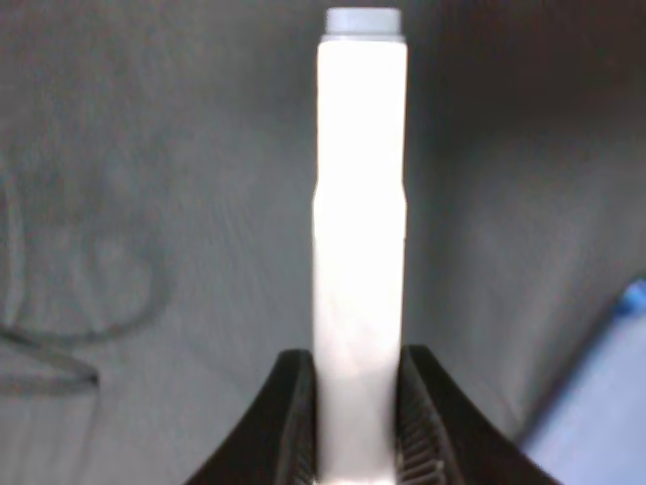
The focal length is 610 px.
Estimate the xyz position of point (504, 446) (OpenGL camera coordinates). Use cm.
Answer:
(2.3, -2.6, -8.1)

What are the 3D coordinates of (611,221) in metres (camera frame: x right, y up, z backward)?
(0.088, 0.007, -0.192)

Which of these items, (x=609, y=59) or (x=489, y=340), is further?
(x=489, y=340)

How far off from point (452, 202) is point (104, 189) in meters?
0.113

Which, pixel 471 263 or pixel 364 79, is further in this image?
pixel 471 263

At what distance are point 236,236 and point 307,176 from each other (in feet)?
0.104

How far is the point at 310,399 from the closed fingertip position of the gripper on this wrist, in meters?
0.022

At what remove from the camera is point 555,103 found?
182 mm

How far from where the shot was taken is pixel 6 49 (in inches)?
7.46

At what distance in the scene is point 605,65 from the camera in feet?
0.583

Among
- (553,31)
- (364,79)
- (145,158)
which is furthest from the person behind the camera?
(145,158)

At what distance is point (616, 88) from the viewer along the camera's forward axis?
179mm

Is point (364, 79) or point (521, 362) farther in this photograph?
point (521, 362)

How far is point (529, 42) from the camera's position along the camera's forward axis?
178 millimetres

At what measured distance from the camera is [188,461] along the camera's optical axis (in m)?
0.232

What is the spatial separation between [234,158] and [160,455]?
118 mm

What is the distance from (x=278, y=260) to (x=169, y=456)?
3.55 inches

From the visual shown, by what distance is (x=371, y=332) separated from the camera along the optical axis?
0.105 metres

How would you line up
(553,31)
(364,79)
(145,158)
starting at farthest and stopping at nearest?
(145,158)
(553,31)
(364,79)

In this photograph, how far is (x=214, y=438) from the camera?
8.94 inches

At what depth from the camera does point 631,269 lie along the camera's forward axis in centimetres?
19.6

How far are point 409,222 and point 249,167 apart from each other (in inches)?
2.14

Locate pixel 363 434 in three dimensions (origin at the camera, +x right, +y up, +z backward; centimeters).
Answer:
(0.6, -3.3, -10.8)

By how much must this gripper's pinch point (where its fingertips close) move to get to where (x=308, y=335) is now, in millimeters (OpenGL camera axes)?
(-10, -1, -88)

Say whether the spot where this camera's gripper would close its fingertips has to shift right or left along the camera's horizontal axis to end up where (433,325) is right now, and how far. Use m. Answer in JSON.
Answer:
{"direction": "right", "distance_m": 0.032}

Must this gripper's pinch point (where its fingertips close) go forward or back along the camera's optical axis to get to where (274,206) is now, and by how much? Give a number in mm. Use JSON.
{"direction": "forward", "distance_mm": 75}

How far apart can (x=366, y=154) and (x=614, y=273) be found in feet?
0.434
